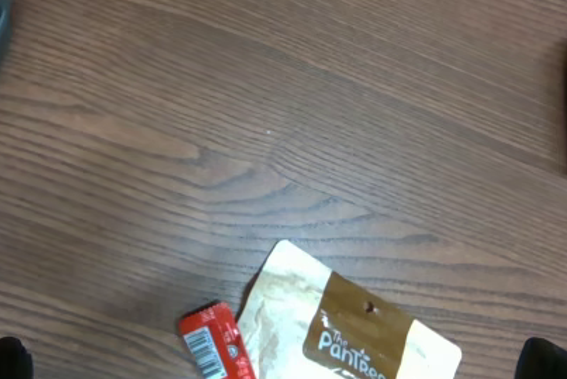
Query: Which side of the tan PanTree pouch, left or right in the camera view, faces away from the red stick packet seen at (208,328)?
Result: Right.
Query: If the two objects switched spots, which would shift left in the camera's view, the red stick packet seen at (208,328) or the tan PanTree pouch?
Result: The tan PanTree pouch.
